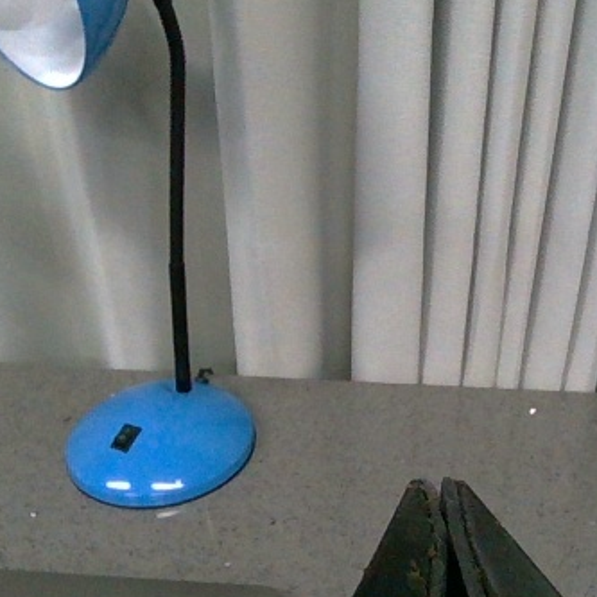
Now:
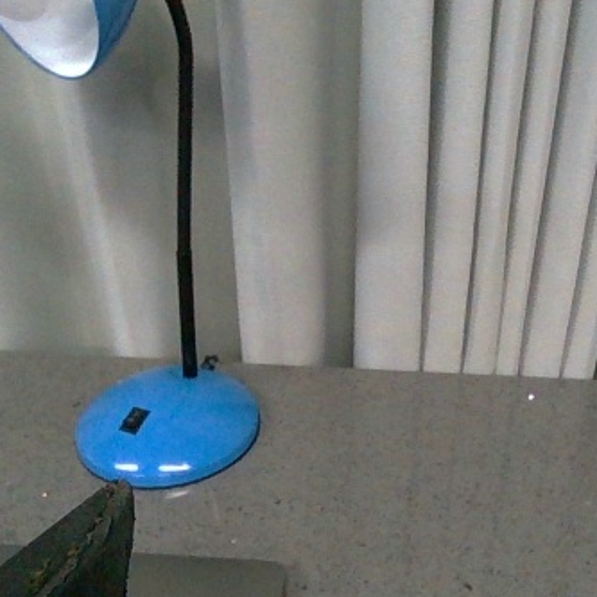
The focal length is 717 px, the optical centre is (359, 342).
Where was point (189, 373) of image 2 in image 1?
[182, 387]
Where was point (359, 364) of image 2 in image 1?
[357, 377]
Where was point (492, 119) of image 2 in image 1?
[492, 128]
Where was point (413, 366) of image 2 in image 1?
[412, 379]
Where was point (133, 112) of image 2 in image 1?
[125, 120]
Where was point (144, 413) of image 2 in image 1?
[135, 429]
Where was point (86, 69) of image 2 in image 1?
[74, 78]
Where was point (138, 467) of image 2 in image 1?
[130, 485]
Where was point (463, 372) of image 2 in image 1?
[463, 385]
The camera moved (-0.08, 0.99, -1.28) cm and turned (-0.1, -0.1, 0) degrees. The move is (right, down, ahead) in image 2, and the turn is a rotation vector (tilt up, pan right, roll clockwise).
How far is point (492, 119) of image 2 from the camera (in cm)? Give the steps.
Match in image 1: (492, 128)
Lens distortion: small
Corrected for the turn = (492, 128) rotated by (0.1, 0.1, 0) degrees = (493, 127)
Disparity in y = 127 - 119 = 8 px, too small to triangulate
Depth ≈ 50.3 cm
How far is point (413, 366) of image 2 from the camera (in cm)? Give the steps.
Match in image 1: (412, 379)
Lens distortion: small
Corrected for the turn = (412, 379) rotated by (0.1, 0.1, 0) degrees = (413, 378)
Disparity in y = 378 - 366 = 12 px
Pixels from centre = 378 - 342 = 36 px
Depth = (focal length · move down - pixels from centre · move ahead) / disparity = (717 · 0.99 - 36 · (-1.28)) / 12 = (709.83 - (-46.08)) / 12 = 755.91 / 12 = 63.0 cm
